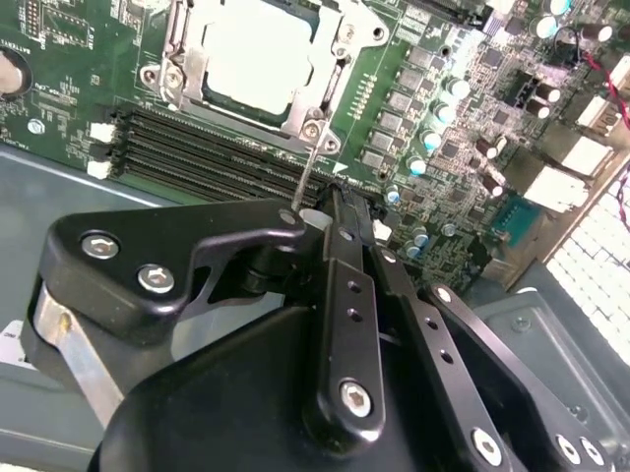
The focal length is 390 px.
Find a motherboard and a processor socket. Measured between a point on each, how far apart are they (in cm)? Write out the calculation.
Motherboard: at (473, 115), depth ≈ 19.1 cm
Processor socket: at (261, 68), depth ≈ 17.6 cm
Difference in the image plane ≈ 10.4 cm
Depth difference = 19.1 - 17.6 = 1.5 cm
Straight-line distance = sqrt(difference in the image plane^2 + depth difference^2) = sqrt(10.4^2 + 1.5^2) = 10.5 cm
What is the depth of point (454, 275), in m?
0.24
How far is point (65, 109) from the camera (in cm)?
19.6
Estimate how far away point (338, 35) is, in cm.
17.1
